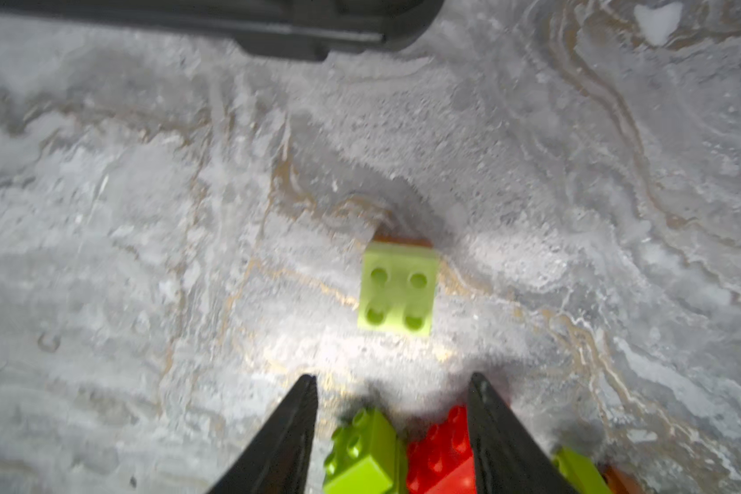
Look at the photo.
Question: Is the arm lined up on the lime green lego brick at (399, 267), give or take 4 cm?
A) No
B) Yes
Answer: B) Yes

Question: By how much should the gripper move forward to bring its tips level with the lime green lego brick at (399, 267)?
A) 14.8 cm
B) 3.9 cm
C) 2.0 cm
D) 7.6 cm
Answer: B) 3.9 cm

